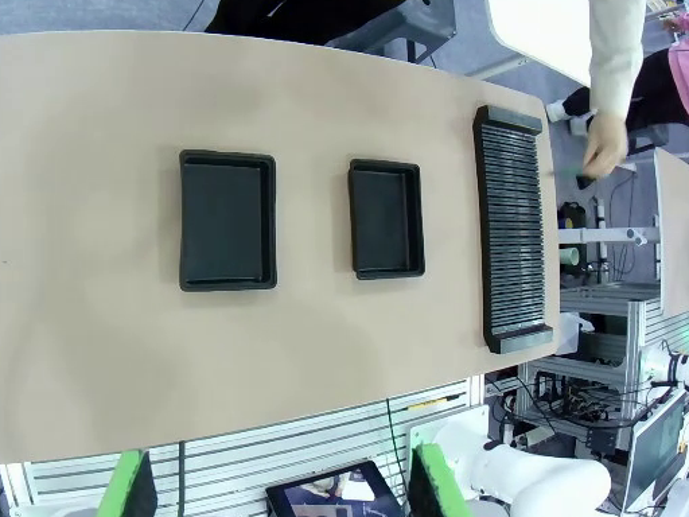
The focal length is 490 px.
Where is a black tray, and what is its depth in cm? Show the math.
Position in the image: (229, 187)
Edges: (182, 220), (273, 220)
Size in the image = 273 - 182 = 91 px
Real size ≈ 13.0 cm
Depth = focal length * real size / size in the image = 490 * 13.0 / 91 = 70.0 cm
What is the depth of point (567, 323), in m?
1.974
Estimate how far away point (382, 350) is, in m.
0.806
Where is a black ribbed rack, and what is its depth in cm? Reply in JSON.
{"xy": [506, 158], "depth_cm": 86.9}
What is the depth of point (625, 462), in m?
1.534
